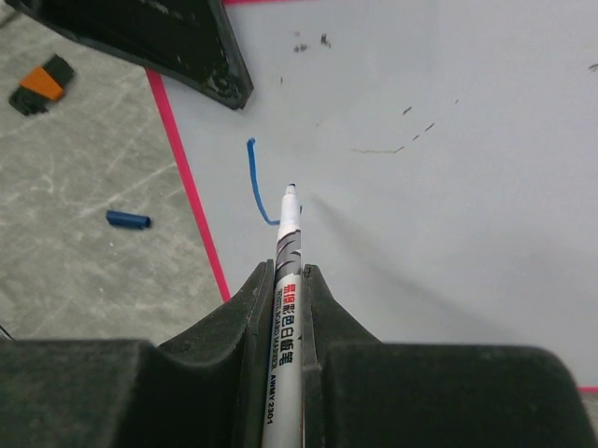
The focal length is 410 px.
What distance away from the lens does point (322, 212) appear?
0.219 m

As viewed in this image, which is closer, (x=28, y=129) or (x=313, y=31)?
(x=313, y=31)

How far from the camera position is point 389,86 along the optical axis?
0.174 meters

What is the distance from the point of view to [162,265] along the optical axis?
38.5cm

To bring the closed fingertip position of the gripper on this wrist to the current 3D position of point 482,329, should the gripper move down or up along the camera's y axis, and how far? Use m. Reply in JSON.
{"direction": "down", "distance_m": 0.054}

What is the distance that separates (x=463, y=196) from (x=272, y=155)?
0.101 m

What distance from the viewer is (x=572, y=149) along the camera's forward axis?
0.618 feet

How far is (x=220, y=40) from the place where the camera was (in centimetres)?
15.8

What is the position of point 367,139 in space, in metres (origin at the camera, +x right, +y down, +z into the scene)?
(0.032, -0.040, 0.191)

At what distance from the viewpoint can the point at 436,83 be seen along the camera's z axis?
173 mm

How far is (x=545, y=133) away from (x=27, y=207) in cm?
45.0

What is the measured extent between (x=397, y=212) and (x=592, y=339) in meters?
0.186

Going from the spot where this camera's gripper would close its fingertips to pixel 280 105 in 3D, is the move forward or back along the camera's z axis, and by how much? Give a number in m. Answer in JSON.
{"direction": "forward", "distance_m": 0.032}

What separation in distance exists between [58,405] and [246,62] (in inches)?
6.32

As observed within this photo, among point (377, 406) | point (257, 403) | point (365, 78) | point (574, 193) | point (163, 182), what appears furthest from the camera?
point (163, 182)

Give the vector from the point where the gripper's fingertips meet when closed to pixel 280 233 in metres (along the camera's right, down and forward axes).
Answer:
(-0.004, -0.014, 0.009)

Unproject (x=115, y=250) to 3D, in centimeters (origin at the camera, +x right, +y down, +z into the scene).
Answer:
(-17.7, 2.6, 39.2)

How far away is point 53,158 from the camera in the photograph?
0.428 metres

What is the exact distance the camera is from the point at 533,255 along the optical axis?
0.231 meters

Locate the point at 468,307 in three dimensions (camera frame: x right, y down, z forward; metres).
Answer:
(0.110, 0.054, 0.262)

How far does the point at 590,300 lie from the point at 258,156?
8.96 inches

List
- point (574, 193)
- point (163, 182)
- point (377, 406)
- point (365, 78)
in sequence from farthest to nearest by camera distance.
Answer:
point (163, 182) → point (574, 193) → point (365, 78) → point (377, 406)

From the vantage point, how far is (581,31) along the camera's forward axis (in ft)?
0.515

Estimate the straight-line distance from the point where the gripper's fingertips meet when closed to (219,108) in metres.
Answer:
0.084

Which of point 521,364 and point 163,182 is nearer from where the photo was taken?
point 521,364

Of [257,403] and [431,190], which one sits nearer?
[257,403]

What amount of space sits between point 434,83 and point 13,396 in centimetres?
17.8
